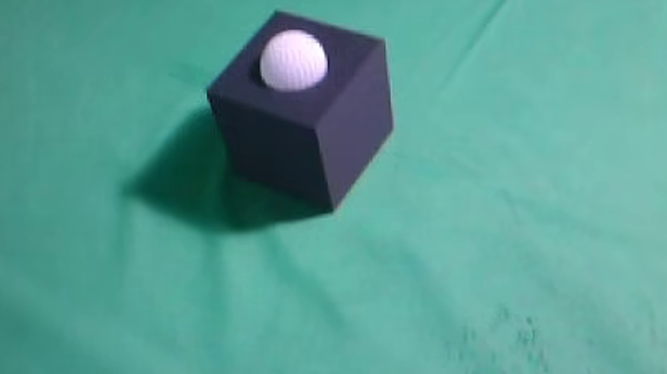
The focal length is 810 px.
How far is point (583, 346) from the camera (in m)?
0.429
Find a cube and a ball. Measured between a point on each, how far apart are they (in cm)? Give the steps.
Cube: at (308, 119), depth ≈ 44.8 cm
Ball: at (292, 62), depth ≈ 46.2 cm
Difference in the image plane ≈ 3.6 cm
Depth difference = 46.2 - 44.8 = 1.4 cm
Distance = √(difference in the image plane² + depth difference²) = √(3.6² + 1.4²) = 3.9 cm
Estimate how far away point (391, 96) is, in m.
0.514
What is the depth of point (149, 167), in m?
0.567
